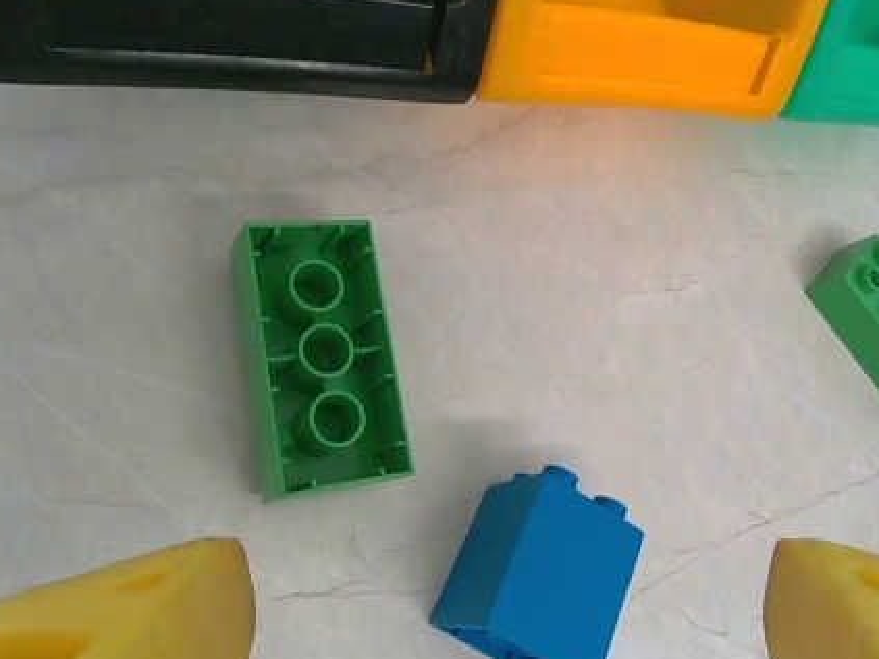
(1) If someone said the blue brick at <545, 564> is farther from the camera than the small green studded plastic brick at <873, 304>, would they be wrong or right?
Solution: wrong
(2) If the blue brick at <545, 564> slid into the small green studded plastic brick at <873, 304>, which way would the small green studded plastic brick at <873, 304> get knocked from the camera's view, right or left?
Solution: right
(3) If the photo is rotated 180 degrees, on which side of the blue brick at <545, 564> does the small green studded plastic brick at <873, 304> appear, right or left?
Solution: left
